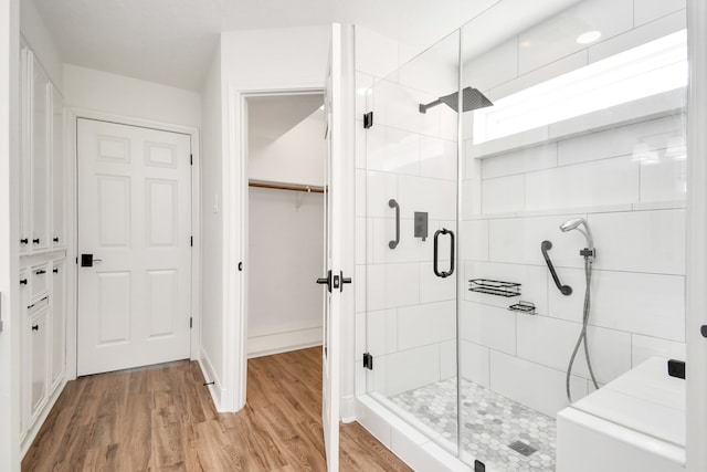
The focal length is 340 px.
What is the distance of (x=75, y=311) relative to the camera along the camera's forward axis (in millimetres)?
2645

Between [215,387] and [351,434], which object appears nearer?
[351,434]

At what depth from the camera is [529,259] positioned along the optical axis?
70.8 inches

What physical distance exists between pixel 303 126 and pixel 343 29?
163 centimetres

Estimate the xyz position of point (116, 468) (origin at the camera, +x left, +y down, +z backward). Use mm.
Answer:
(1125, 1102, -1617)

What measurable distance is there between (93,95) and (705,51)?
3494mm

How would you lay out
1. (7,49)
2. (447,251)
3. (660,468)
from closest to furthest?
(660,468), (7,49), (447,251)

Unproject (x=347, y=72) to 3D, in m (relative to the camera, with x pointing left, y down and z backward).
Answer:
(0.04, -0.99, -2.07)

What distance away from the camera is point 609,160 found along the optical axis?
152 centimetres

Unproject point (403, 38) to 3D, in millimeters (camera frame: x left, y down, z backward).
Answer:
(-324, -1276, -2197)

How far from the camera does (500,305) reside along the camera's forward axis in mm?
1907

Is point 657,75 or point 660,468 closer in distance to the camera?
point 660,468

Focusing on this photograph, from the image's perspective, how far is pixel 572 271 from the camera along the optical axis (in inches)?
65.5

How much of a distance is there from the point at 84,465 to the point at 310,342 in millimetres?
2097

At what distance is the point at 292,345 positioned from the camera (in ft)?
11.3

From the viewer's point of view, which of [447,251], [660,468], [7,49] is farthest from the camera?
[447,251]

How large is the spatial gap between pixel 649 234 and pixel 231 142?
86.4 inches

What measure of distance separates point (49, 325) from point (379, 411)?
2.11m

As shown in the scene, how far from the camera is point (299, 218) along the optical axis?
140 inches

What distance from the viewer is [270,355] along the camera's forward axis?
129 inches

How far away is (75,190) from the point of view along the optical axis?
2619 millimetres

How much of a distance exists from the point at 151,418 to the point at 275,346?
4.44 ft
